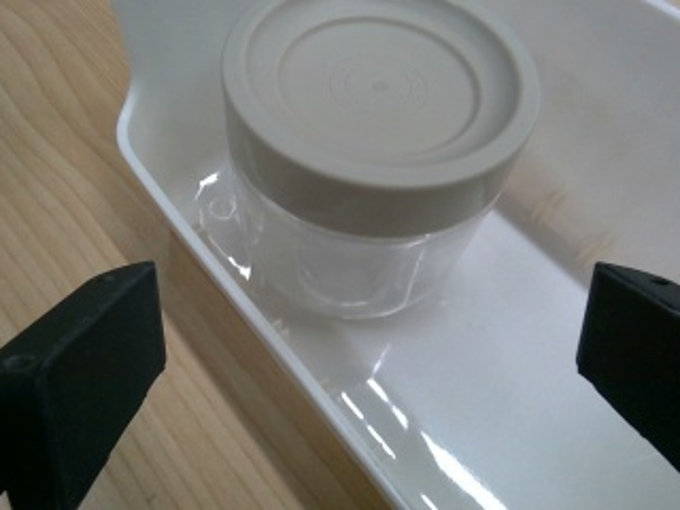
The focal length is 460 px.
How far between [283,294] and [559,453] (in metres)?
0.110

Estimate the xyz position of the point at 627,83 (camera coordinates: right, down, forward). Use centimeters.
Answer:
(9.5, -5.7, 15.4)

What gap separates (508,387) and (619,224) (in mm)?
76

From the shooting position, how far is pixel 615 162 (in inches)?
6.65

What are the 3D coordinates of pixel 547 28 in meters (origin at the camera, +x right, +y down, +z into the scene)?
(0.074, -0.081, 0.166)

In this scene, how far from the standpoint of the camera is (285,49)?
12.0cm

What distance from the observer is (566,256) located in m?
0.195

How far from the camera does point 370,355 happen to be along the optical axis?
16.9 cm

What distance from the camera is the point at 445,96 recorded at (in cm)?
11.9

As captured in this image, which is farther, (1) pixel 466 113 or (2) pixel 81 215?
(2) pixel 81 215

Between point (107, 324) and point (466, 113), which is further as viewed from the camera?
point (466, 113)

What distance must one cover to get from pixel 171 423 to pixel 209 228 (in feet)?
0.254

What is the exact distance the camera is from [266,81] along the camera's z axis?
0.112 metres

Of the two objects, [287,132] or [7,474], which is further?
[287,132]

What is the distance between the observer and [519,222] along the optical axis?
0.203m

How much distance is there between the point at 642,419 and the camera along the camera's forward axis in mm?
79

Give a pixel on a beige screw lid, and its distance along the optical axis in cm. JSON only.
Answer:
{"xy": [379, 149], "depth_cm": 10.6}
